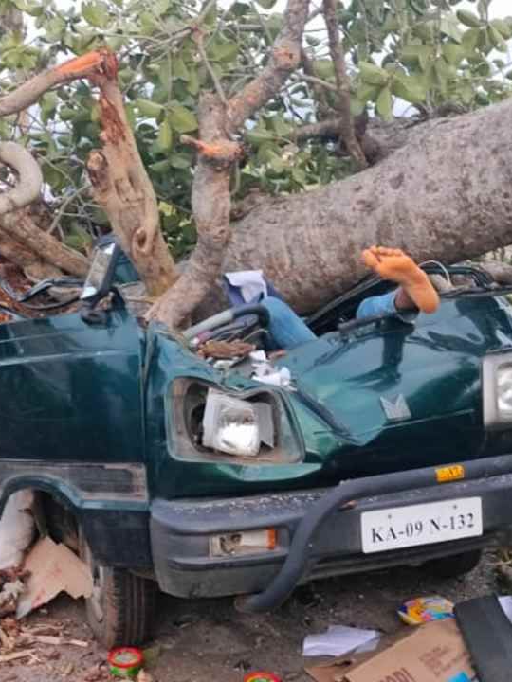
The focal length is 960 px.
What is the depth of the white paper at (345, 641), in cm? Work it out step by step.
Edges: (302, 641), (379, 641)
Real size: about 26.4 cm
Size in the image = 379 - 302 = 77 px
Distance from the camera = focal length * real size / size in the image = 960 * 26.4 / 77 = 329.1 cm
